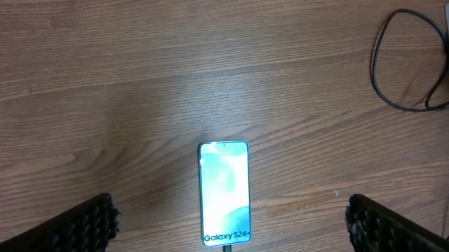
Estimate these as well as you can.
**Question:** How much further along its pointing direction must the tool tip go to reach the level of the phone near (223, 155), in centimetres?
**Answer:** 21.7 cm.

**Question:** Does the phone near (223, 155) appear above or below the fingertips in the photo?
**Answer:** Above.

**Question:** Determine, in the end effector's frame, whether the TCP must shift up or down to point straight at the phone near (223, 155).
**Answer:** Down.

